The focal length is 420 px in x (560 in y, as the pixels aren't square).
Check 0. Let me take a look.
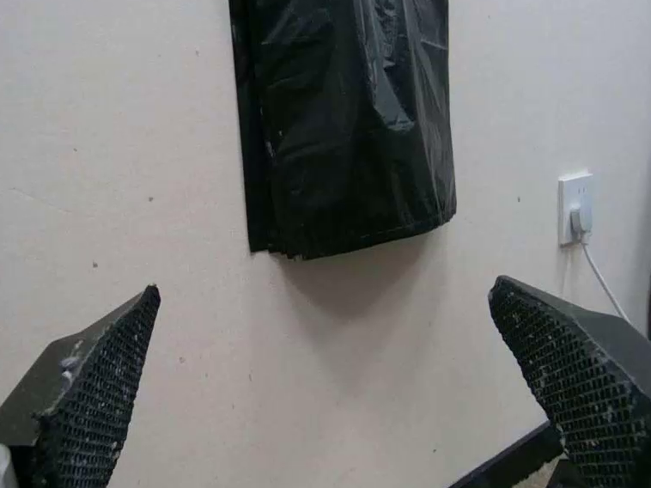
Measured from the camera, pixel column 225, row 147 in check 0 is 46.7 centimetres away.
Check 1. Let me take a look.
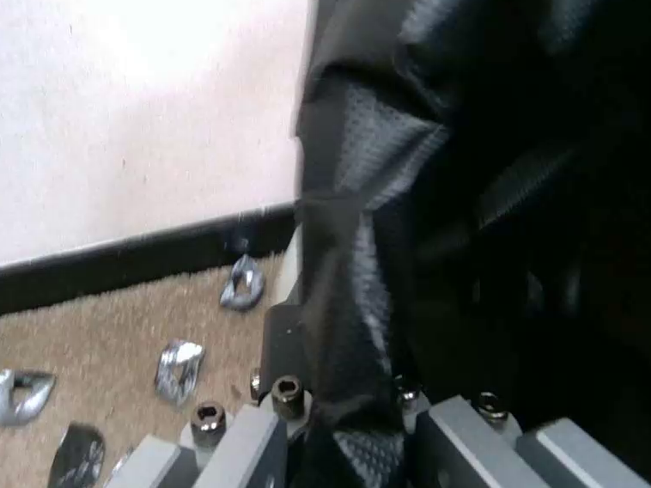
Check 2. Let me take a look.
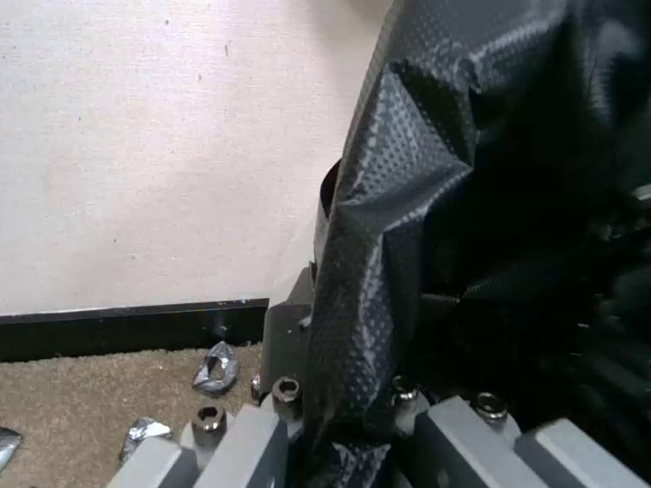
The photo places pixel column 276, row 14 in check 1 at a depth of 40.3 centimetres.
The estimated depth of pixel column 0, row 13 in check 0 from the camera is 35.7 centimetres.
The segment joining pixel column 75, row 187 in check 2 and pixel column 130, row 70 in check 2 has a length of 11.8 centimetres.
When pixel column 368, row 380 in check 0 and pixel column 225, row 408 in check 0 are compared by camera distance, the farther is pixel column 368, row 380 in check 0.
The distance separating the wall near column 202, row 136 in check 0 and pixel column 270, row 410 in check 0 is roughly 26.4 centimetres.
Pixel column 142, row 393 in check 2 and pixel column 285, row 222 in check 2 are 23.5 centimetres apart.
